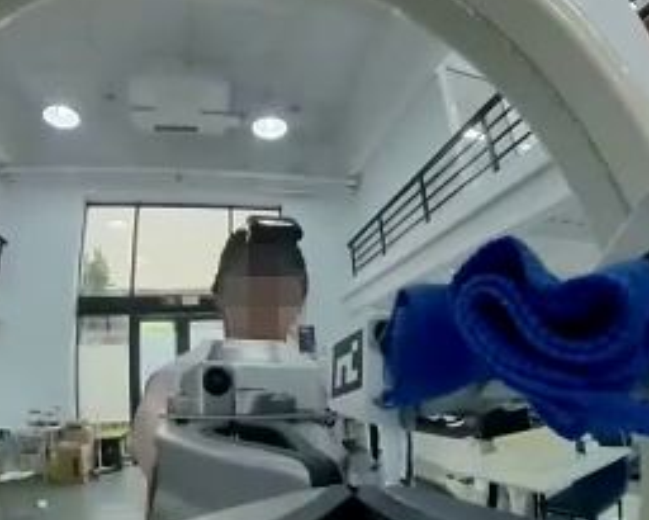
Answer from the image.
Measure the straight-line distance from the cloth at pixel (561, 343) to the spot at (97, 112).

6.48 metres.

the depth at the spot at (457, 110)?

4.51 metres.

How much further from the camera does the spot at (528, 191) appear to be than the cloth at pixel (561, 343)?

2.99 metres.

